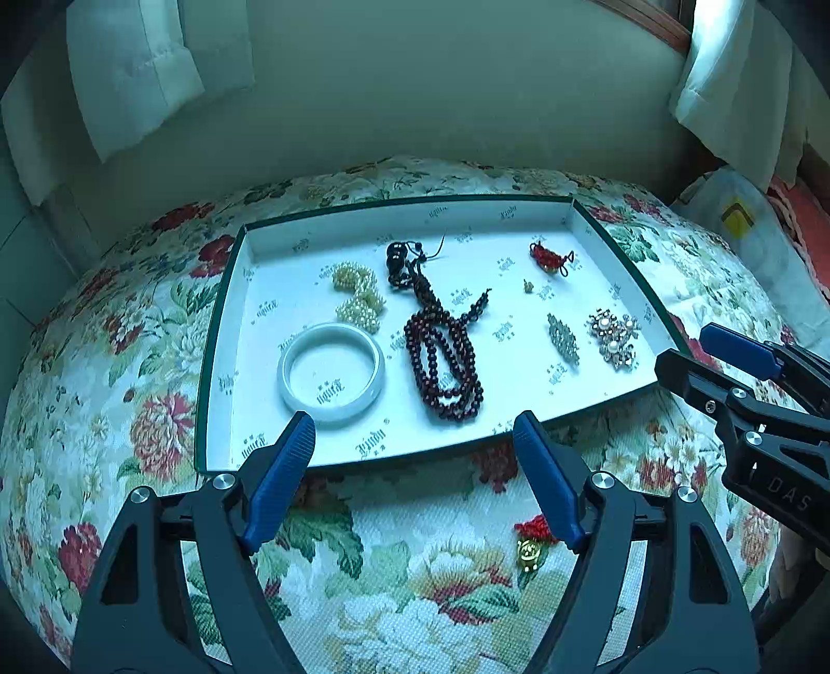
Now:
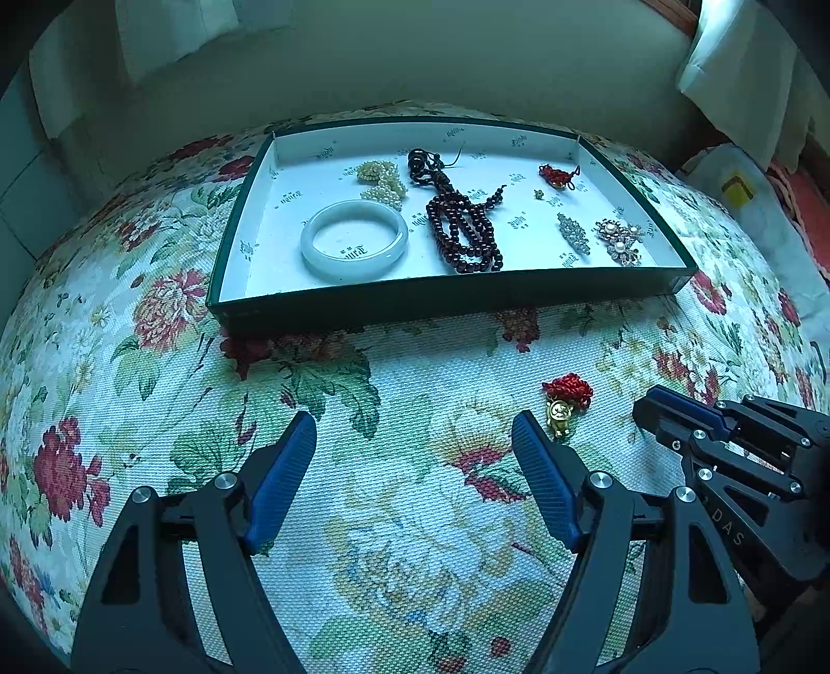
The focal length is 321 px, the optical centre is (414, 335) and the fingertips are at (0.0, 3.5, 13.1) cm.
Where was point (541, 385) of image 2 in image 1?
[514, 525]
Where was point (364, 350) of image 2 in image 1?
[346, 499]
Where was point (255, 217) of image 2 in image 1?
[232, 338]
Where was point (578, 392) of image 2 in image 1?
[547, 534]
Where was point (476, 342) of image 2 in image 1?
[452, 488]
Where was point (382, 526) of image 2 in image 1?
[369, 642]
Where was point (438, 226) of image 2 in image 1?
[415, 359]
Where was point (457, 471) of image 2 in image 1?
[432, 603]
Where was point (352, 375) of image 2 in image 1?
[336, 524]
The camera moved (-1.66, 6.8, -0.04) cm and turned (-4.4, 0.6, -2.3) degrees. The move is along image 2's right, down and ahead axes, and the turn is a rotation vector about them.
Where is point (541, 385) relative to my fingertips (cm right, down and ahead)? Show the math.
In image 1: (514, 525)
Lens distortion: too large to triangulate
Estimated depth ≈ 15.6 cm
Right of the camera ≈ 6.6 cm
Down from the camera ≈ 2.6 cm
From the fingertips = (right, down, depth) − fingertips = (6.6, 2.6, 15.6) − (0.0, 3.5, 13.1) = (6.6, -0.9, 2.5) cm
Between the fingers? no
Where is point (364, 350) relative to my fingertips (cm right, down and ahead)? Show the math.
In image 1: (346, 499)
Lens distortion: too large to triangulate
Estimated depth ≈ 16.1 cm
Right of the camera = (x − centre x) × depth ÷ focal length = (364 − 414) × 16.1 ÷ 321 = -2.5 cm
Down from the camera = (y − centre y) × depth ÷ focal length = (350 − 335) × 16.1 ÷ 321 = 0.8 cm
From the fingertips = (right, down, depth) − fingertips = (-2.5, 0.8, 16.1) − (0.0, 3.5, 13.1) = (-2.5, -2.7, 3.0) cm
Between the fingers? no
